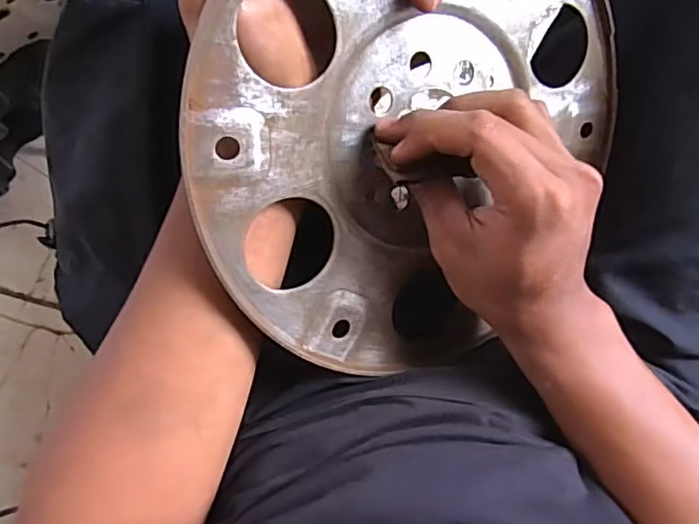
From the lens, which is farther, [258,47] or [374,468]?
[374,468]

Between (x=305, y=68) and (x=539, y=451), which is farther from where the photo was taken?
(x=539, y=451)

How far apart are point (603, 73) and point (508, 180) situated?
161 mm

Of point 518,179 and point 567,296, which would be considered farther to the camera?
point 567,296

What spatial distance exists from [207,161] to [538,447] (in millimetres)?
221

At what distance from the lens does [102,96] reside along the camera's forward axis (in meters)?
0.313

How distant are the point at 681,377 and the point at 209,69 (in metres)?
0.336

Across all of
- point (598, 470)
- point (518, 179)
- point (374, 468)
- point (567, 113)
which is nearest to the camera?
point (518, 179)

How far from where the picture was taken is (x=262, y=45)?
25.9 centimetres

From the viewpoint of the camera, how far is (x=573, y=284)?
292mm

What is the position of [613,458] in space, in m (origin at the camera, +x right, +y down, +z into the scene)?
(0.140, 0.104, 0.312)

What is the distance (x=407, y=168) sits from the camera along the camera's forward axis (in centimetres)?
27.6

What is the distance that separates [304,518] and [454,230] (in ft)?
0.502

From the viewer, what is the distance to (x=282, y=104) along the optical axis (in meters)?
0.271

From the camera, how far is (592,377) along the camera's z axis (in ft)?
0.993

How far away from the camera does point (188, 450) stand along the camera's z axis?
0.300 m

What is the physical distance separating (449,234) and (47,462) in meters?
0.229

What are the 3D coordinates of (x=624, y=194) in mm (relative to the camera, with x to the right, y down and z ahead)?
(171, -42, 359)

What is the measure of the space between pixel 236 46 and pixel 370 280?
140mm

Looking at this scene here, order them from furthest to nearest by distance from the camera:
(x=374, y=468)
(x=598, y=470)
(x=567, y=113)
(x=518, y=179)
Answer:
(x=567, y=113) > (x=598, y=470) > (x=374, y=468) > (x=518, y=179)

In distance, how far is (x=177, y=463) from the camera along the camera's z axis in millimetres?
300

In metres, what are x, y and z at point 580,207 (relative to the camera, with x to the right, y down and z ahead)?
(0.106, -0.025, 0.267)

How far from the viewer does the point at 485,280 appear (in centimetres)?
29.0
